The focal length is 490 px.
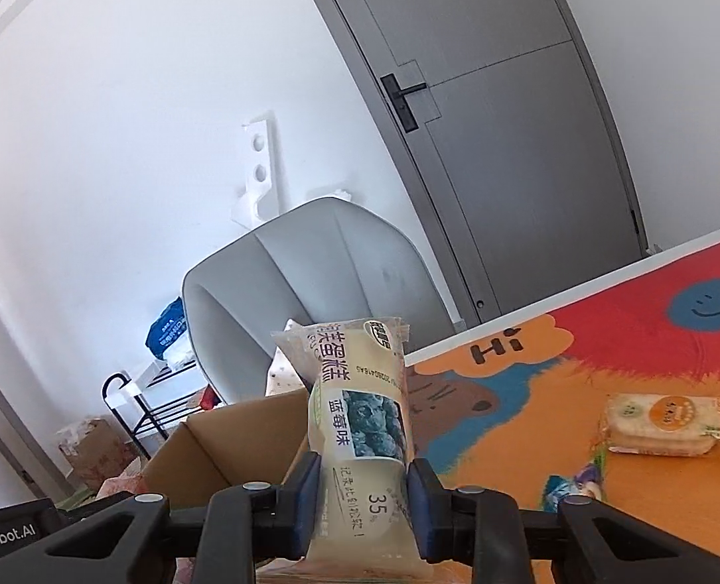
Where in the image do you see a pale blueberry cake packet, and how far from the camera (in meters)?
(358, 440), 0.133 meters

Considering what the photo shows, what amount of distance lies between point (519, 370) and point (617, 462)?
6.04 inches

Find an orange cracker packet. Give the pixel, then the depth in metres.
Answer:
(667, 424), 0.247 metres

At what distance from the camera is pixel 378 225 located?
3.076 feet

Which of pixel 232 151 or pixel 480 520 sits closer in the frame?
pixel 480 520

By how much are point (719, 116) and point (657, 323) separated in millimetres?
986

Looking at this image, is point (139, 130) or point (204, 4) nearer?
point (204, 4)

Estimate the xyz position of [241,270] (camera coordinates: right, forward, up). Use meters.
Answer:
(-0.227, 0.933, 0.044)

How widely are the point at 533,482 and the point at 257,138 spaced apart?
1715 millimetres

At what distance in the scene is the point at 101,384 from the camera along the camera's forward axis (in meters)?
2.29

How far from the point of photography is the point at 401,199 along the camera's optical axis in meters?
1.86

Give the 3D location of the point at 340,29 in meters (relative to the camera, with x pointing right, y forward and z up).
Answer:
(-0.071, 1.649, 0.975)

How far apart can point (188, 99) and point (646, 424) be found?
1933 millimetres

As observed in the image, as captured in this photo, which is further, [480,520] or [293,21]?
[293,21]

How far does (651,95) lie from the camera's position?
1275mm

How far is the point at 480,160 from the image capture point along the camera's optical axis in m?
1.79

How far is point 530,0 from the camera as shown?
1550 mm

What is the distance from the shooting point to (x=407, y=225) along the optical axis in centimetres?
190.0

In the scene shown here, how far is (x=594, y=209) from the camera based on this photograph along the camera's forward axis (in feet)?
5.93
